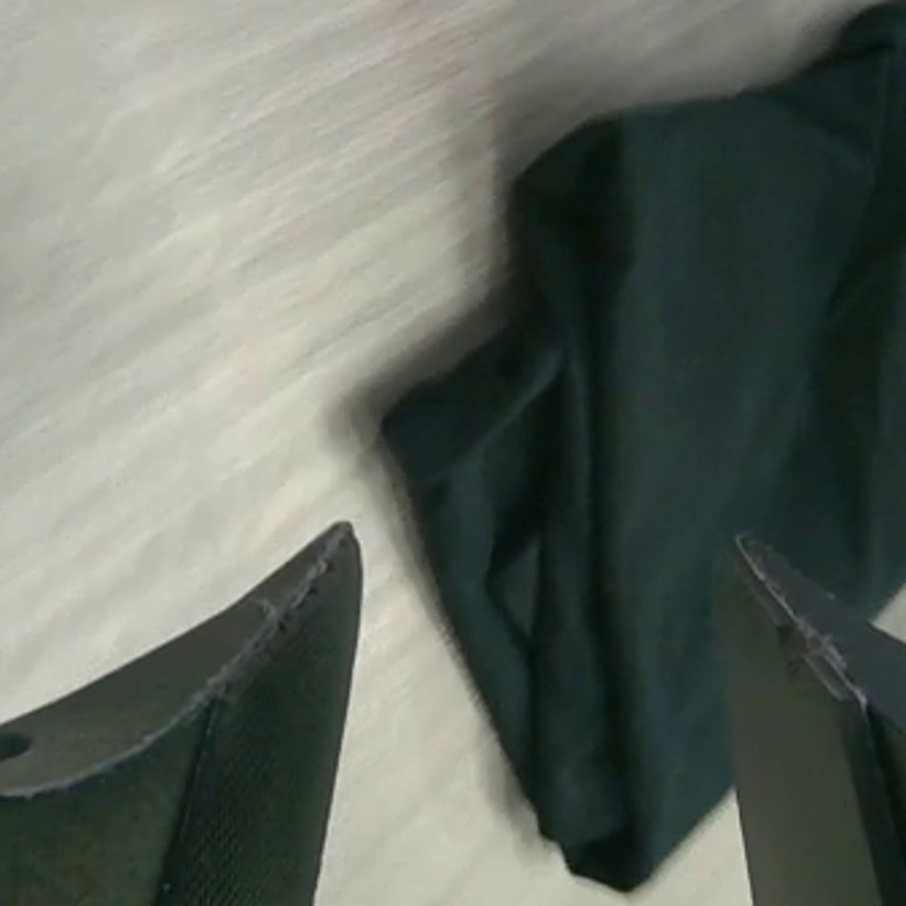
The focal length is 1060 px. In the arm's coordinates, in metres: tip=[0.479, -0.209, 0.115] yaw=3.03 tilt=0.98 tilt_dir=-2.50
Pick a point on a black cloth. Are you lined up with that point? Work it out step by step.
Black cloth: at (735, 350)
Where the gripper would land if it went straight down: (194, 418)
Error right in the picture ≈ 0.143 m
Error up in the picture ≈ -0.005 m (measured in the arm's xy plane; from this camera angle, the point appears above the landing spot)
Picture right, in the arm's axes = (cos(yaw), sin(yaw)) = (cos(3.03), sin(3.03)) = (-0.994, 0.111)
Picture up, in the arm's axes = (-sin(yaw), cos(yaw)) = (-0.111, -0.994)
Move = error right × picture right + error up × picture up = 0.143 × (-0.994, 0.111) + (-0.005) × (-0.111, -0.994) = (-0.142, 0.021) m
Goal = tip + move = (0.479, -0.209) + (-0.142, 0.021) = (0.337, -0.188) m
Length of the move = √((-0.142)² + 0.021²) = 0.144 m
Lined up (within 0.02 m)? 0.144 ≥ 0.02, so no
